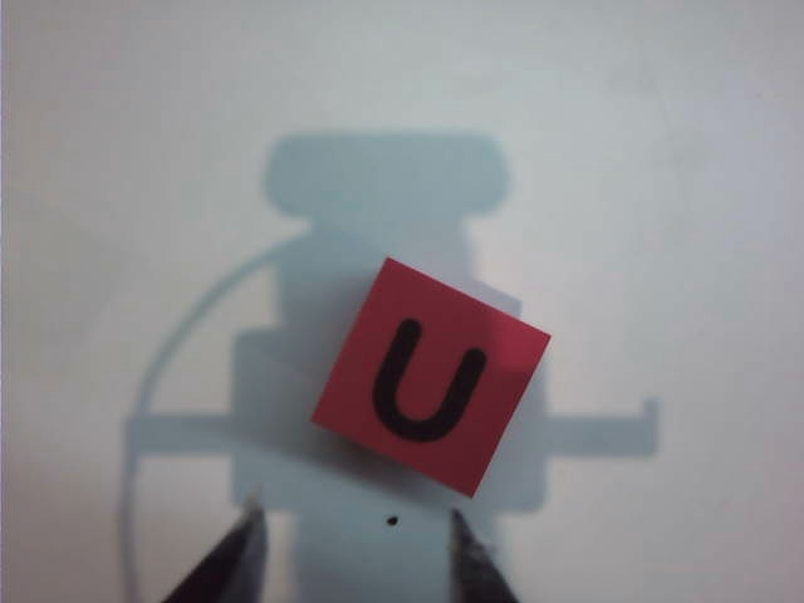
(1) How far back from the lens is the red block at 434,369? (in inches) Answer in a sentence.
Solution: The red block at 434,369 has a depth from the camera of 6.1 inches.
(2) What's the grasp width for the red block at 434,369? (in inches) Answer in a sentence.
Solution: The physical width of the red block at 434,369 comes out to 1.9 inches.
